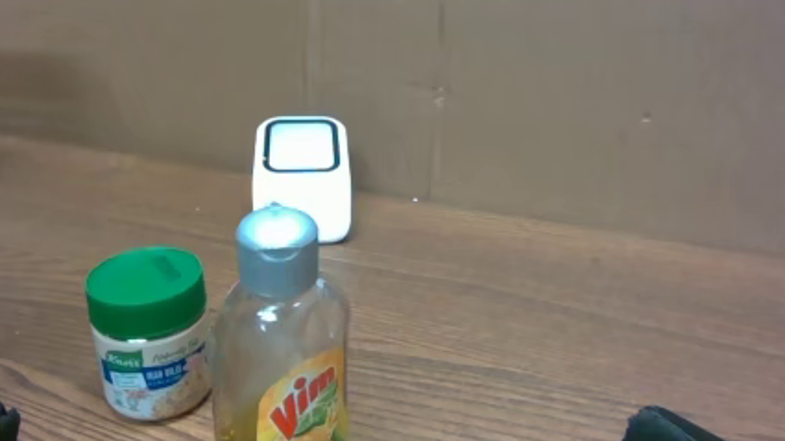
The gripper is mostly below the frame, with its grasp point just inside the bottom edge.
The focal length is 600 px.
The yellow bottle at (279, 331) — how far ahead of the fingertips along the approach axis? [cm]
11.7 centimetres more.
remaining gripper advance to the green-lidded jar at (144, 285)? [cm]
About 21.5 centimetres along the axis.
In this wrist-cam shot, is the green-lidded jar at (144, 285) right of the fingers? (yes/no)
No
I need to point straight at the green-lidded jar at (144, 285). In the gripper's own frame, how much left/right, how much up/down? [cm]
Go 10.9 centimetres to the left and 10.3 centimetres down.
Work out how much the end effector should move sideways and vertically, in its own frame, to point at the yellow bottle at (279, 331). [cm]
Aligning the claw with the yellow bottle at (279, 331) in the gripper's frame takes 2.3 centimetres to the left and 6.4 centimetres down.
